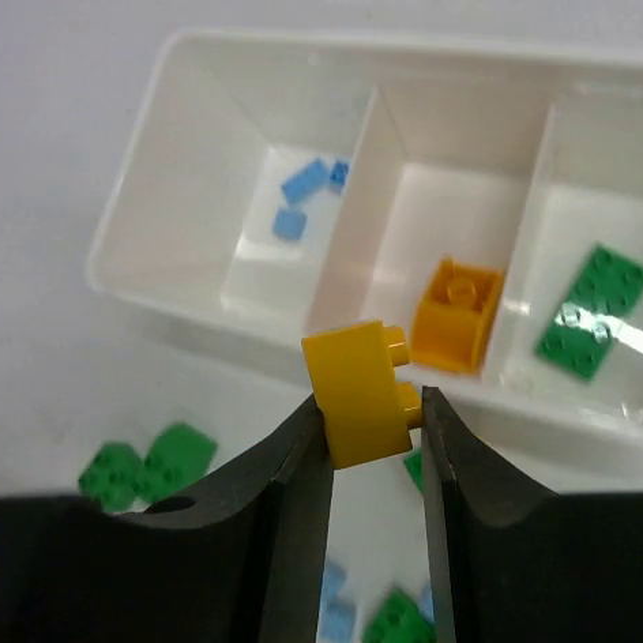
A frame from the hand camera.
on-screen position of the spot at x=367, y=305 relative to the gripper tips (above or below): above
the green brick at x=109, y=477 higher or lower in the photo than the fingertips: lower
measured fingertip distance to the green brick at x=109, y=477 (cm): 25
